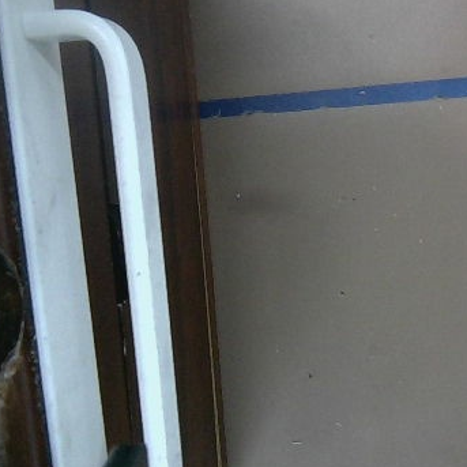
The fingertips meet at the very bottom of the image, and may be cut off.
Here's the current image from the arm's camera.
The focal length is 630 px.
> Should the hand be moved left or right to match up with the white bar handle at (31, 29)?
left
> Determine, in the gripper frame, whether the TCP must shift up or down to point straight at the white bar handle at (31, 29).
up
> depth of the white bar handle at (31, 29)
178 mm
